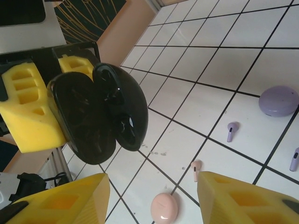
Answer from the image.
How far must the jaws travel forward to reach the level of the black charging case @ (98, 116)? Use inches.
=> The black charging case @ (98, 116) is 0.6 inches ahead.
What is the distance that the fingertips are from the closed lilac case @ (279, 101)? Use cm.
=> The closed lilac case @ (279, 101) is 25.4 centimetres away.
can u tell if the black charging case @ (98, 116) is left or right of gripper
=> Left, judging by the image.
